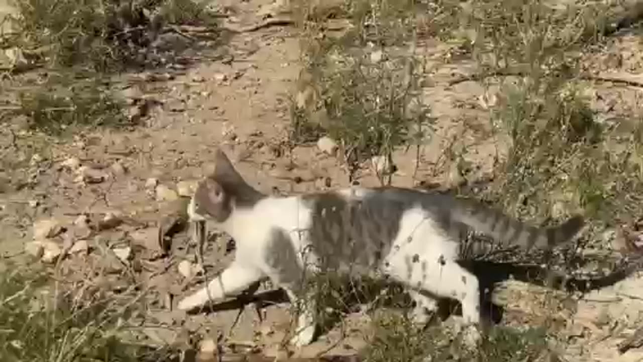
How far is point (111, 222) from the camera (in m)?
3.486
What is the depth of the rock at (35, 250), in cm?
330.5
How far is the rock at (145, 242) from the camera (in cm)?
343.0
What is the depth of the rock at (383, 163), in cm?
376.4
